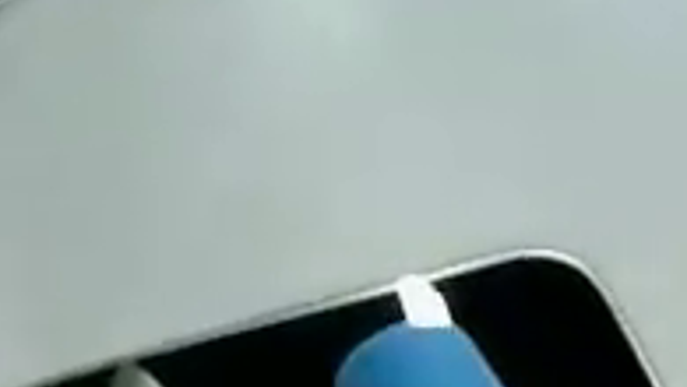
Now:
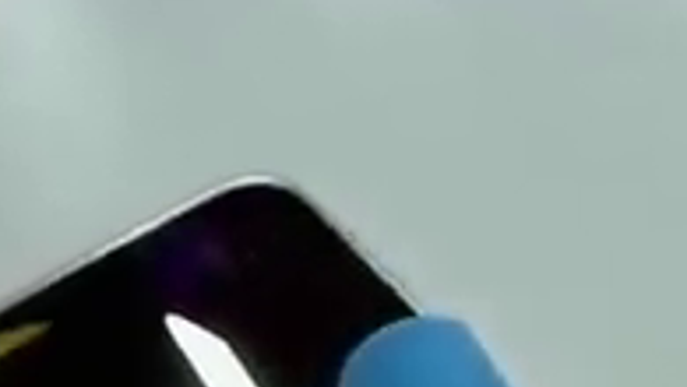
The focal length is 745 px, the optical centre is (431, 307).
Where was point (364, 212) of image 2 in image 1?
[636, 300]
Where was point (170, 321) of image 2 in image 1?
hidden
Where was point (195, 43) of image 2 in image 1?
[485, 38]
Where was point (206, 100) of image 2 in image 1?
[487, 110]
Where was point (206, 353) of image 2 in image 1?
out of view
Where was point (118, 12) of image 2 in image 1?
out of view
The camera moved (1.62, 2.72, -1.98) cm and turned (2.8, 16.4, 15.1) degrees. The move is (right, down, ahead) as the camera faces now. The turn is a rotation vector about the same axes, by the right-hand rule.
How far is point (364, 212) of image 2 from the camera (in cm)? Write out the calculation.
Match in image 1: (636, 300)
Lens distortion: small
Corrected for the turn = (636, 300) rotated by (-2.8, -16.4, -15.1) degrees = (416, 312)
Shift in y = 312 - 212 = 100 px
Pixels from centre = 312 - 307 = 5 px
Depth = (focal length * move down - pixels from centre * move ahead) / shift = (745 * 2.72 - 5 * (-1.98)) / 100 = (2026.4 - (-9.9)) / 100 = 2036.3 / 100 = 20.4 cm
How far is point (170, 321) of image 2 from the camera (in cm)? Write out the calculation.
Match in image 1: hidden, so can't triangulate
Depth by eye ≈ 17.5 cm
